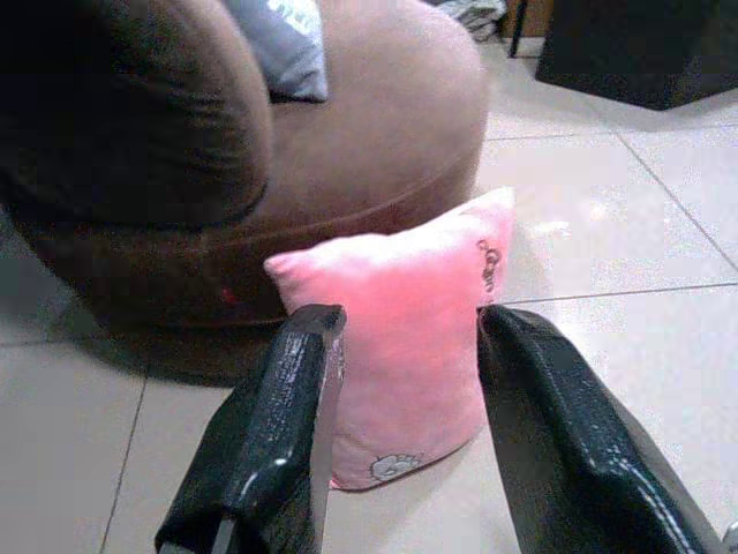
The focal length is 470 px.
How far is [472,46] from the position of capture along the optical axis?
778 mm

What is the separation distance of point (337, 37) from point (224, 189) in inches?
14.65

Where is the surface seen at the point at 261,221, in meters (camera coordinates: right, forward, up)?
(-0.123, 0.523, 0.062)

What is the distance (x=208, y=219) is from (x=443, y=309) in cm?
27.3

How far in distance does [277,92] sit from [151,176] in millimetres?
225

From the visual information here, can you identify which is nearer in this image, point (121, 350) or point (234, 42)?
point (234, 42)

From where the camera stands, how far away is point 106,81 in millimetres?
381

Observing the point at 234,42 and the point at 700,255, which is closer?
the point at 234,42

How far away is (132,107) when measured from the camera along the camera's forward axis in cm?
40.1

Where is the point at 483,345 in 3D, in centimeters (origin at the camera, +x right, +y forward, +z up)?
(2.4, 9.9, -1.4)

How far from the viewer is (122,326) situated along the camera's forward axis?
70.3 cm

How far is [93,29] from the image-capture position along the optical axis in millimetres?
345

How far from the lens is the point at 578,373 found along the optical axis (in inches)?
2.66

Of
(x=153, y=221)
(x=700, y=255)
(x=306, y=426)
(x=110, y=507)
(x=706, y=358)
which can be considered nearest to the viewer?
(x=306, y=426)

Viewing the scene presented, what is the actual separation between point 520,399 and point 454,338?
0.461 meters

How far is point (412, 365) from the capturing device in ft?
1.701

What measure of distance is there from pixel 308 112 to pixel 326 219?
0.159 meters

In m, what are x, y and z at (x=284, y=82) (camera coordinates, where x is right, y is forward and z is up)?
(-0.111, 0.593, 0.246)

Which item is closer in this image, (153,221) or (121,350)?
(153,221)

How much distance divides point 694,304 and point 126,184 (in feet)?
3.193

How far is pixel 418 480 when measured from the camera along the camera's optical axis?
664 millimetres

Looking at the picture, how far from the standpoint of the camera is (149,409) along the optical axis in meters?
0.754

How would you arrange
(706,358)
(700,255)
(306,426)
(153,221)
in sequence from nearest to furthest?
(306,426), (153,221), (706,358), (700,255)
